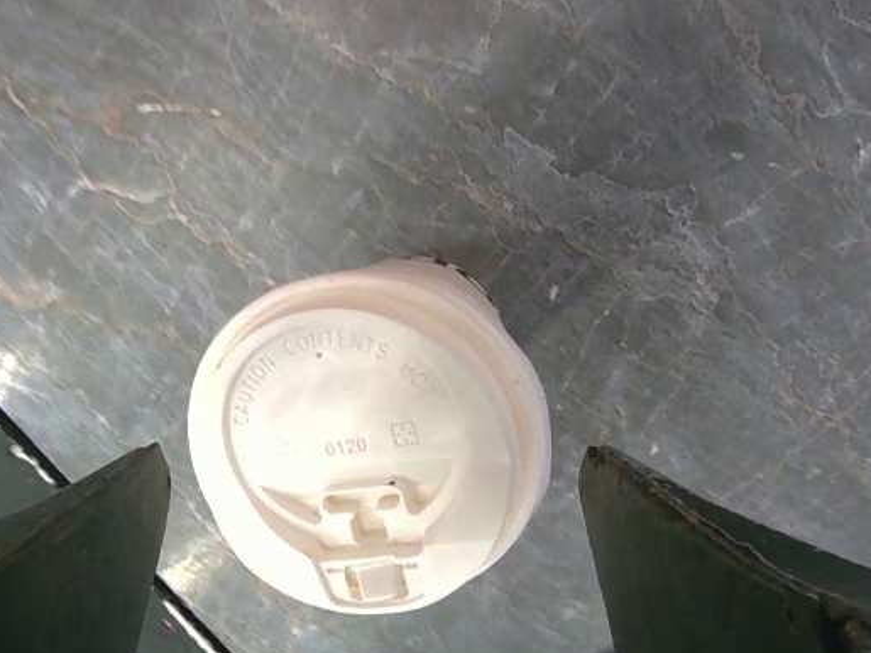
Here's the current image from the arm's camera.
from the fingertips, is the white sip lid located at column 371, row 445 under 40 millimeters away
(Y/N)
Y.
